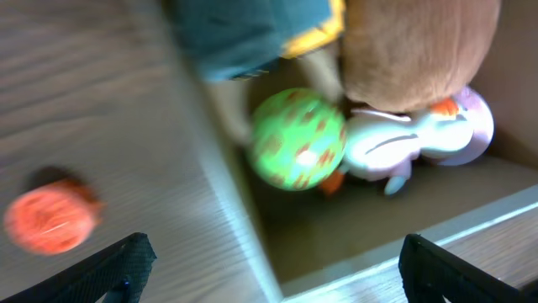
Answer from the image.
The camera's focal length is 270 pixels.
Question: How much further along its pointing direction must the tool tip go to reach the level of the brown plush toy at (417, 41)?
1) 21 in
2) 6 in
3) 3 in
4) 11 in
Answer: 3)

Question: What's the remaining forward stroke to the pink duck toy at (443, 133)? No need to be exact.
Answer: 4 in

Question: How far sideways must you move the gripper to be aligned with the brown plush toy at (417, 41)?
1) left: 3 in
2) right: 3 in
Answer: 2)

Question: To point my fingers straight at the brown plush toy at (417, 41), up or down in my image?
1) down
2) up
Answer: 2)

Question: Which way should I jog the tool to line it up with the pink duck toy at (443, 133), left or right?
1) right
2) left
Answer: 1)

